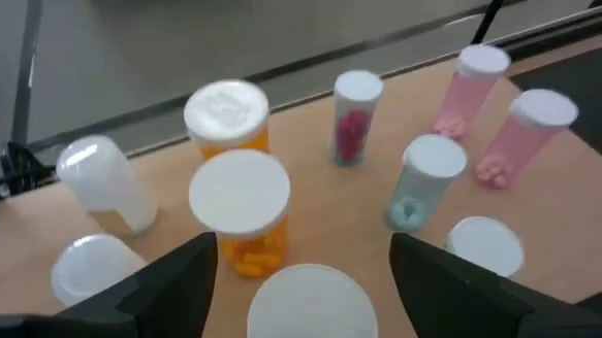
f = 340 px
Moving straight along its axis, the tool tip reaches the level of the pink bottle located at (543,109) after 7.4 cm.
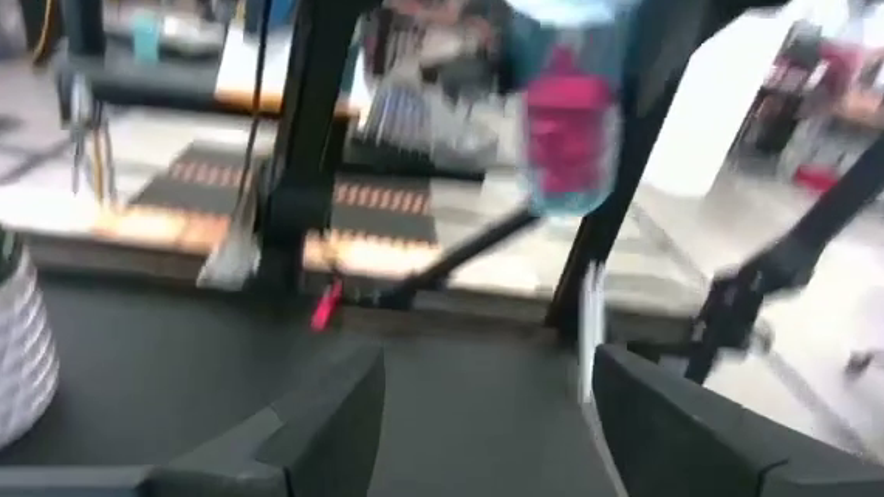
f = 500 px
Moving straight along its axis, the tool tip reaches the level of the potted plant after 21.0 cm.
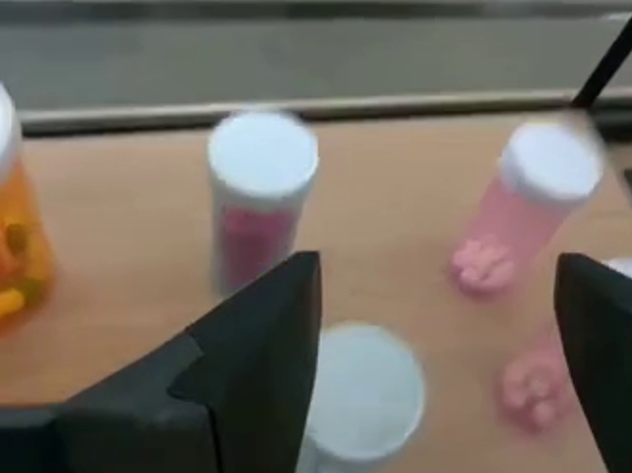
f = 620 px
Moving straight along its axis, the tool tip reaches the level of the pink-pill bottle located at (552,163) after 6.0 cm.
